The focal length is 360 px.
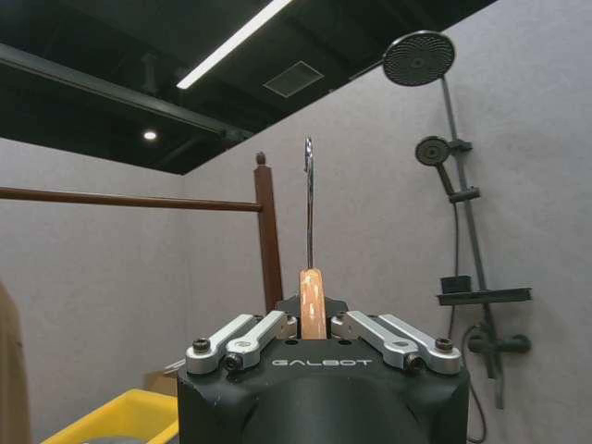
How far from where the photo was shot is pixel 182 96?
189.26 inches

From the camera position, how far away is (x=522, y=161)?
1252 mm

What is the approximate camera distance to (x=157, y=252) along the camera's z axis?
2.579 m

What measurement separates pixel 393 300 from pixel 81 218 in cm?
192.7

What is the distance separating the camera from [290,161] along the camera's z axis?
2043 millimetres

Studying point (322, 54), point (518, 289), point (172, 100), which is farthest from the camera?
point (172, 100)

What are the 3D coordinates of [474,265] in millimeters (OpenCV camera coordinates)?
(673, 154, 1326)

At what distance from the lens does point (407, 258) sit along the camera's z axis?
1512mm

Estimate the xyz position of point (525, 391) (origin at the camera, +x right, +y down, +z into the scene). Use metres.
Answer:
(0.770, 0.553, 1.182)

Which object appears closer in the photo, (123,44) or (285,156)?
(285,156)

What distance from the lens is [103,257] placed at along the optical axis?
2305mm

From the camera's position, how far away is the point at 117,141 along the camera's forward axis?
19.224 ft

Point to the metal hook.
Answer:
[310, 198]

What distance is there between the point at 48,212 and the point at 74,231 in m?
0.178

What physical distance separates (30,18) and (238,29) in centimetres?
232.5

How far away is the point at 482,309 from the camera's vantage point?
1288 millimetres

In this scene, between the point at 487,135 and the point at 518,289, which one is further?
the point at 487,135

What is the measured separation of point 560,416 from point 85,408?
2.267 m
